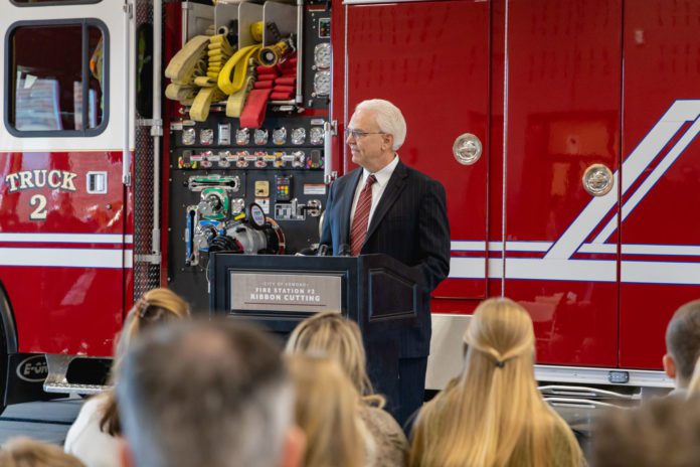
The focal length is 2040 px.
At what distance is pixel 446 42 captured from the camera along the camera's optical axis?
466 inches

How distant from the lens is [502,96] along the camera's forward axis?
11.6m

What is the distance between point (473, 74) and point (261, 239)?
5.69ft

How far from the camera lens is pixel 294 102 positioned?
12.6 metres

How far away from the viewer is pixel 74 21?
13094 mm

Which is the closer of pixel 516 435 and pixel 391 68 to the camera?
pixel 516 435

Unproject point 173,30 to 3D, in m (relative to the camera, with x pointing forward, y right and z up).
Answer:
(13.33, -1.15, 1.32)

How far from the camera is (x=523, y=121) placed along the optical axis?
11531 millimetres

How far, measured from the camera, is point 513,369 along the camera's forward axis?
5684 millimetres

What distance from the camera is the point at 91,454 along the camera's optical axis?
566 cm

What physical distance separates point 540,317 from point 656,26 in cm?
175

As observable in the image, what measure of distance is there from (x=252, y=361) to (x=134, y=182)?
10.6 meters

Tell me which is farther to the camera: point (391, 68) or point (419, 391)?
point (391, 68)

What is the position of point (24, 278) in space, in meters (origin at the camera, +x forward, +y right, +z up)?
(13.22, -2.11, -0.29)

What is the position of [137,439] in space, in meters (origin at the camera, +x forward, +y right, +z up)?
(2.46, -0.26, -0.25)

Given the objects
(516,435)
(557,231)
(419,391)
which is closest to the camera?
(516,435)

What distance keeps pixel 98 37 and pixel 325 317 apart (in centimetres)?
768

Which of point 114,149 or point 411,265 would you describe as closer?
point 411,265

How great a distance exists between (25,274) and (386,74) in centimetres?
286

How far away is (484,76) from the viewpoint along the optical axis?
11703 millimetres

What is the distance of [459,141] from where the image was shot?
463 inches

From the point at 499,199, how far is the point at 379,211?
235cm

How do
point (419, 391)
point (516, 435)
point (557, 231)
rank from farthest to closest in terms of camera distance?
1. point (557, 231)
2. point (419, 391)
3. point (516, 435)
